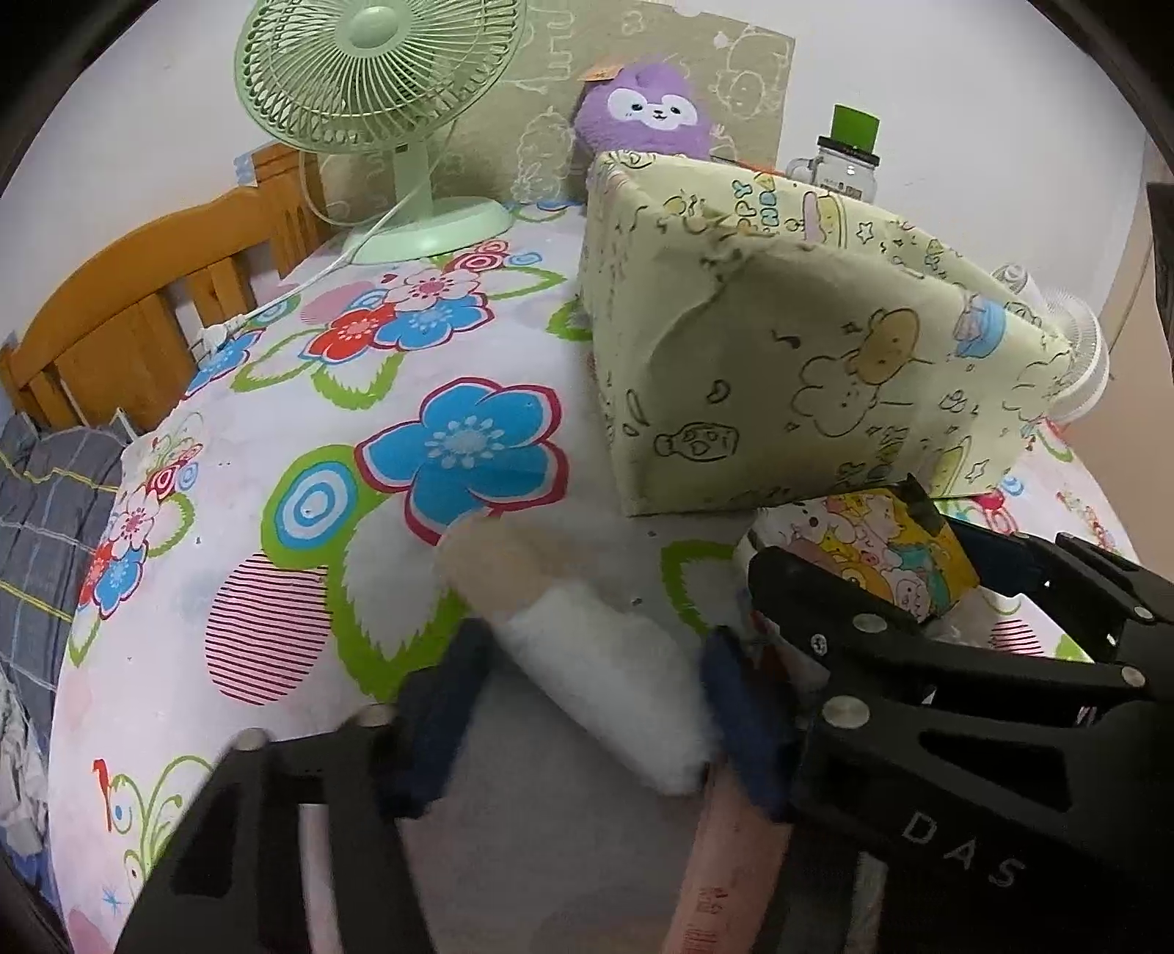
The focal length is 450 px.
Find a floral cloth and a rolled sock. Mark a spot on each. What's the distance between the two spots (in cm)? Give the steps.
Floral cloth: pixel (309, 514), depth ~ 15.0 cm
Rolled sock: pixel (588, 661), depth ~ 10.6 cm
Difference in the image plane ~ 11.4 cm
Depth difference = 15.0 - 10.6 = 4.4 cm
Total distance = sqrt(difference in the image plane**2 + depth difference**2) = sqrt(11.4**2 + 4.4**2) = 12.2 cm
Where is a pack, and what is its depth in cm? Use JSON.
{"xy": [896, 544], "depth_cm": 11.1}
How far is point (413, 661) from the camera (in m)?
0.120
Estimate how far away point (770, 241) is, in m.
0.075
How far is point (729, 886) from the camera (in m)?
0.076
